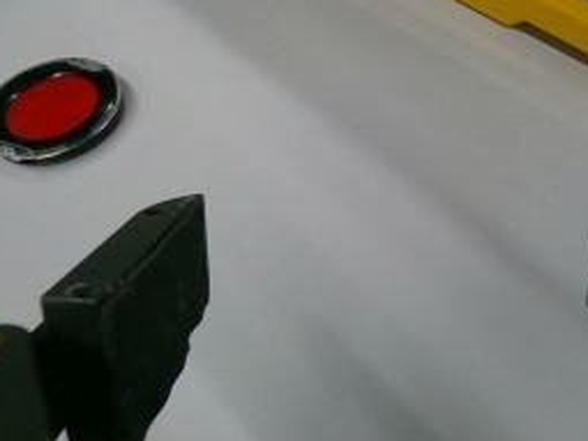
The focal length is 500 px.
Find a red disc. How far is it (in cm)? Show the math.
Pixel: (54, 107)
Edge pixels: (11, 128), (93, 87)
Span in the image = √((93 - 11)² + (128 - 87)²) = 92 px
Physical span ≈ 3.9 cm
Depth = focal length · physical span / span in the image = 500 · 3.9 / 92 = 21.2 cm
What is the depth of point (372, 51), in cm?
25.4
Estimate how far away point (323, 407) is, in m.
0.157
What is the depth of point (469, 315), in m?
0.172
